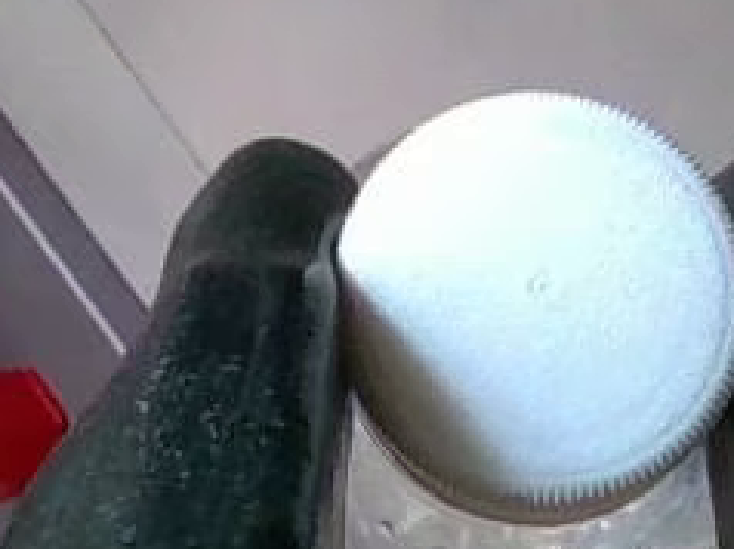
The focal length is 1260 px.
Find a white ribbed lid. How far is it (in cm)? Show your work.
Location: (538, 257)
Opposite edges: (532, 92), (558, 520)
Size in pixels = sqrt((558 - 532)**2 + (520 - 92)**2) = 429 px
Actual size ~ 2.9 cm
Distance from the camera = focal length * actual size / size in pixels = 1260 * 2.9 / 429 = 8.5 cm
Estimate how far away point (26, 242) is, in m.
0.774
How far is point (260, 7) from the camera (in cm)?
73.0
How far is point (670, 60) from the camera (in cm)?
65.3
